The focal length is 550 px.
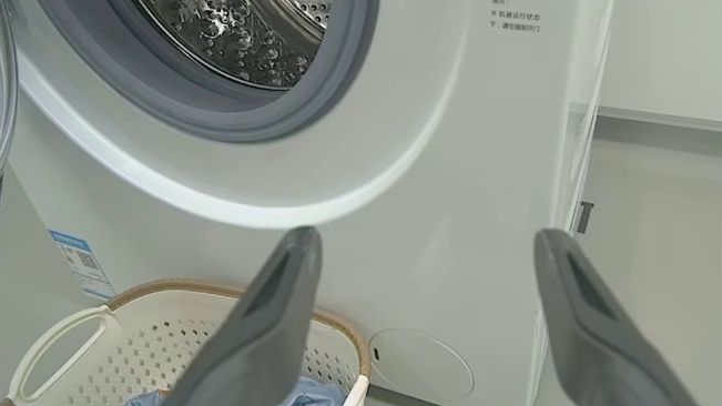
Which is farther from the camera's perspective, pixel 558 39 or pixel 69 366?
pixel 69 366

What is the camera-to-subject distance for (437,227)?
408mm

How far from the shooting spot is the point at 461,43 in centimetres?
31.8

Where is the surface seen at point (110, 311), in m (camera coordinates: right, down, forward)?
(-0.241, 0.104, 0.546)

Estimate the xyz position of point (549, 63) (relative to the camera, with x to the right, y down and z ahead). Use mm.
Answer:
(107, -80, 302)

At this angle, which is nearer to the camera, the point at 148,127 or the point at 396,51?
the point at 396,51

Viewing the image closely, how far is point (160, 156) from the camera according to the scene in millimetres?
522

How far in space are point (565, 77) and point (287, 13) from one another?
0.480m

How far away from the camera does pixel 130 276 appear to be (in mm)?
646

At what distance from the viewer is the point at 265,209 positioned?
0.493 metres

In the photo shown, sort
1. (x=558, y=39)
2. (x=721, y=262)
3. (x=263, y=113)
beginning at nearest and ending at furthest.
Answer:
1. (x=558, y=39)
2. (x=263, y=113)
3. (x=721, y=262)

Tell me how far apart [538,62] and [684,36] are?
649 millimetres

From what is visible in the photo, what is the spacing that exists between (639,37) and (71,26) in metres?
0.771

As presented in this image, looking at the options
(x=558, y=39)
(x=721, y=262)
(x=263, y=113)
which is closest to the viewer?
(x=558, y=39)

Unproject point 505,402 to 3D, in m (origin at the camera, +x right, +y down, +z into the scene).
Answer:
(0.134, 0.185, 0.501)

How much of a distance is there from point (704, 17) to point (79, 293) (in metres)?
0.983

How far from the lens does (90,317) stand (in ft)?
1.733

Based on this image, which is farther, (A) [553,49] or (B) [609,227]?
(B) [609,227]

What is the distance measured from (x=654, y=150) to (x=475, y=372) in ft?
2.190

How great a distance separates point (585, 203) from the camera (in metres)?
0.831

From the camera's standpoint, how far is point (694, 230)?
76.2cm

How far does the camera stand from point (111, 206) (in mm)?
574

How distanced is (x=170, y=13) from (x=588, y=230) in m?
0.628
